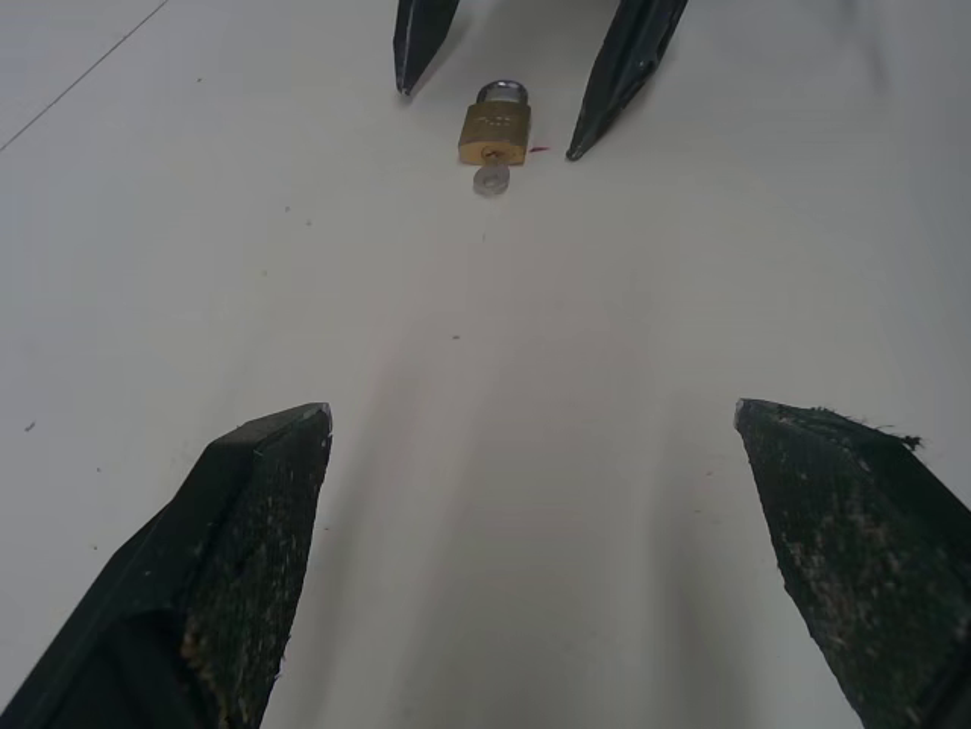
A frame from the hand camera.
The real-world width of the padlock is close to 23 mm.
